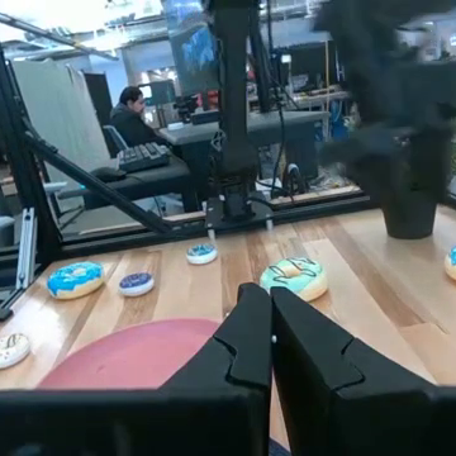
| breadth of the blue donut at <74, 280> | 8 centimeters |
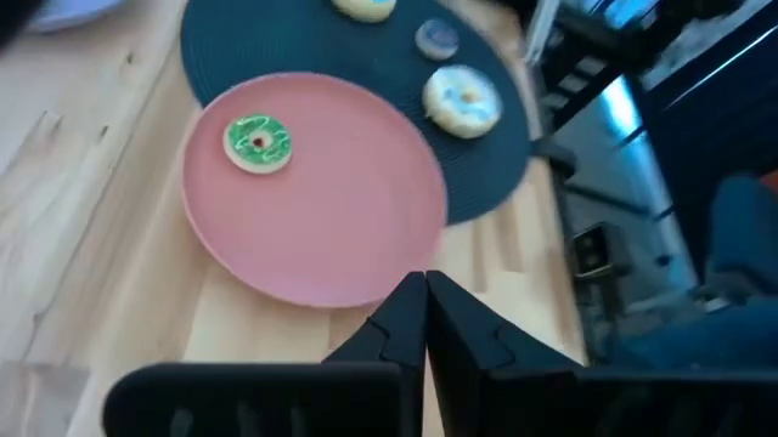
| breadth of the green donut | 5 centimeters |
